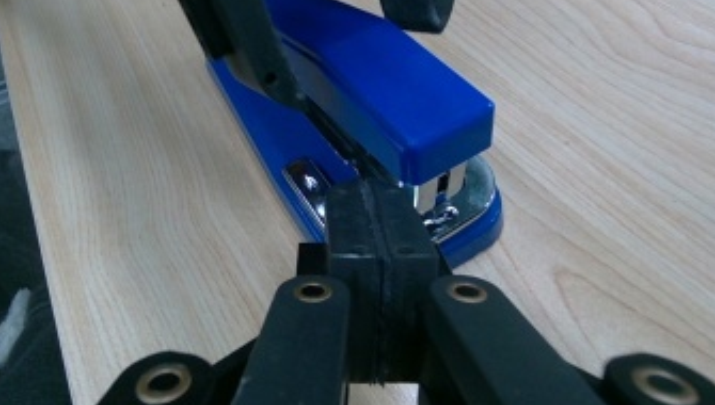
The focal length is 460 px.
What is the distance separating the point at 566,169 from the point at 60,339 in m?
0.165

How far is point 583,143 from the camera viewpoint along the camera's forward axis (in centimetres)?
16.4

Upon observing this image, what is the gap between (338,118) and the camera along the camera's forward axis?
0.385 ft

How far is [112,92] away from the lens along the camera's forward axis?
0.611 ft

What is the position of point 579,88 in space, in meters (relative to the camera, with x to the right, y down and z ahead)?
(0.083, -0.043, 0.180)

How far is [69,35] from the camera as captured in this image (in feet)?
0.693

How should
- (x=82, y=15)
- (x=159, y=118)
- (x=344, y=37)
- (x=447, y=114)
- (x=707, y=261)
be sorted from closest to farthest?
(x=447, y=114) < (x=344, y=37) < (x=707, y=261) < (x=159, y=118) < (x=82, y=15)

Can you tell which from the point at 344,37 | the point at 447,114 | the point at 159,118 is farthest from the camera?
the point at 159,118

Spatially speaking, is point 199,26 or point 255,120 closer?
point 199,26

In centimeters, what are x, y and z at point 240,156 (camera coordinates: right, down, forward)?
(-4.3, -1.7, 16.4)

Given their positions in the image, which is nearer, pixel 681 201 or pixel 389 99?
pixel 389 99

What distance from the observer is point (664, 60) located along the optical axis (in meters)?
0.187

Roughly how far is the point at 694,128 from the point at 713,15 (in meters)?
0.072

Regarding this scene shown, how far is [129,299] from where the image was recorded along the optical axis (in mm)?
133

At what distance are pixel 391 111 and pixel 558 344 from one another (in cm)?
7.6

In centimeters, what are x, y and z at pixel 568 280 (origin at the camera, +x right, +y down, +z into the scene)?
(5.9, 2.2, 13.5)

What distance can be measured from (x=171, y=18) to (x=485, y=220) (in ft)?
0.584

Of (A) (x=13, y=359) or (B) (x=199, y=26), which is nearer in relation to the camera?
(B) (x=199, y=26)

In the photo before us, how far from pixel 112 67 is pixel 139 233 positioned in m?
0.094

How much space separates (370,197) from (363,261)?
0.018 metres

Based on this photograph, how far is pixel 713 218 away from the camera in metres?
0.146

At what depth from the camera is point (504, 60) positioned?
7.49 inches

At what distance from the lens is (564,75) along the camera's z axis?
0.184 meters
